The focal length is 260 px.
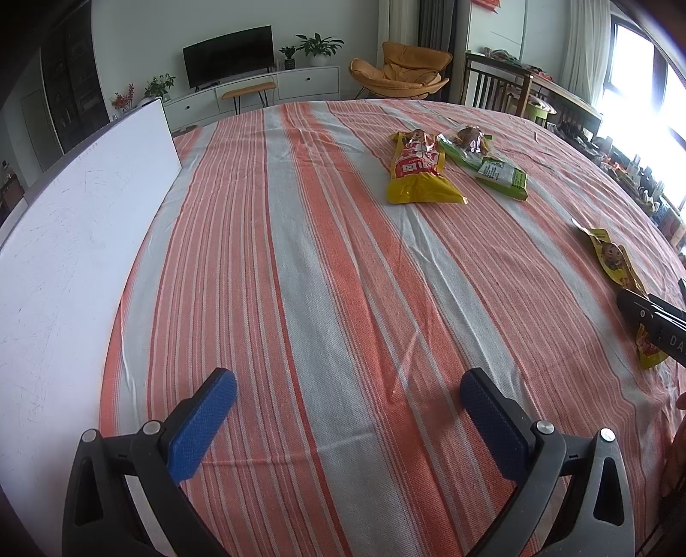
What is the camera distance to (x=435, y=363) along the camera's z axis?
0.382 feet

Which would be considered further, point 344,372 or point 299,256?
point 299,256

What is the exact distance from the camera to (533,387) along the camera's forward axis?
105 mm

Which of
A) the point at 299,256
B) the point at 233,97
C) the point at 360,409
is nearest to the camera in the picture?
the point at 360,409

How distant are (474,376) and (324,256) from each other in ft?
0.346

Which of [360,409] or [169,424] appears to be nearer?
[169,424]

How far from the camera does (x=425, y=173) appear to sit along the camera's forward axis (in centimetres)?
18.3

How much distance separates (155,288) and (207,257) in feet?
0.142

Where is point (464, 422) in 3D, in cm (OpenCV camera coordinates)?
(5.2, 5.6, 9.9)

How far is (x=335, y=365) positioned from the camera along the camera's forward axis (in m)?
0.117

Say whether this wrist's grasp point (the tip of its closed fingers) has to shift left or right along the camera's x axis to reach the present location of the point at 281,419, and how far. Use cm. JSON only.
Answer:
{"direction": "left", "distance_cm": 2.7}

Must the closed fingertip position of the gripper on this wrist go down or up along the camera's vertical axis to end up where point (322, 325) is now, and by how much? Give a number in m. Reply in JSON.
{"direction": "up", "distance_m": 0.020}

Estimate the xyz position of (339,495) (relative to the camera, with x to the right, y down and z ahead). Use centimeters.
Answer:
(-0.3, 7.9, 8.3)

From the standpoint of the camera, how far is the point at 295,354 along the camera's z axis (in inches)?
4.73

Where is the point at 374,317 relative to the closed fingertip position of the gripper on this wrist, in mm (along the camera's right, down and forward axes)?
(14, -23, 1)

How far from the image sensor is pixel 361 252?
15.9 centimetres

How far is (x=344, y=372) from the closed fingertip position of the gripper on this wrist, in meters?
0.015

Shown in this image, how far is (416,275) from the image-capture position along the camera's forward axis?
148mm

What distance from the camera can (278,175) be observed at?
218 millimetres

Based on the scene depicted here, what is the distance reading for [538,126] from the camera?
456 millimetres

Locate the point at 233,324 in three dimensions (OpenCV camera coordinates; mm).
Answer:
(-60, 16, 129)

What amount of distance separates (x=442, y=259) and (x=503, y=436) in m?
0.112

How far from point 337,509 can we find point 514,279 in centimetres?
16.2

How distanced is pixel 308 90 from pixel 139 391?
2.733 m

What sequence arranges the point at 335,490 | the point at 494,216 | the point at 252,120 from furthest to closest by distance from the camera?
the point at 252,120
the point at 494,216
the point at 335,490

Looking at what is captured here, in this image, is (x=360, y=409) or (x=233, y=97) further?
(x=233, y=97)

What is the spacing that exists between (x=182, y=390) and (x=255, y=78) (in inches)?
106.44
